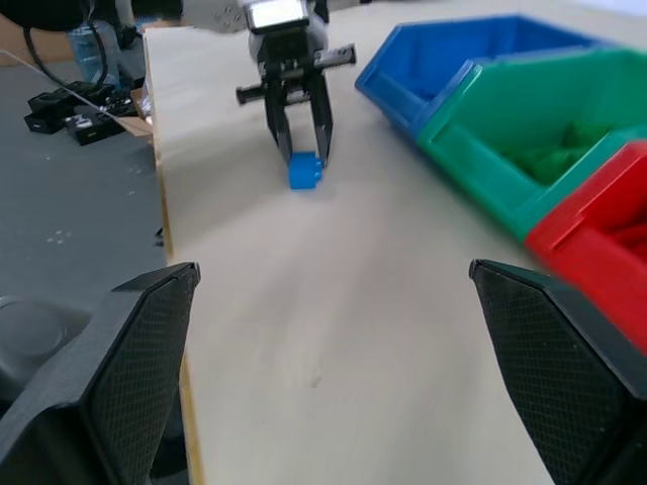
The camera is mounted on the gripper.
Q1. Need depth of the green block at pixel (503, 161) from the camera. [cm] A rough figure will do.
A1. About 24 centimetres.

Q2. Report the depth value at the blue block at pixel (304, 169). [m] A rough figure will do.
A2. About 0.29 metres.

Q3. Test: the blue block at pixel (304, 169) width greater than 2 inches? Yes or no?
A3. No.

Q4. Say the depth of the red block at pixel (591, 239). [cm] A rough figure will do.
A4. About 19 centimetres.

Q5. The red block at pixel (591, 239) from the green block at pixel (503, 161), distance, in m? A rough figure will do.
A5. About 0.07 metres.

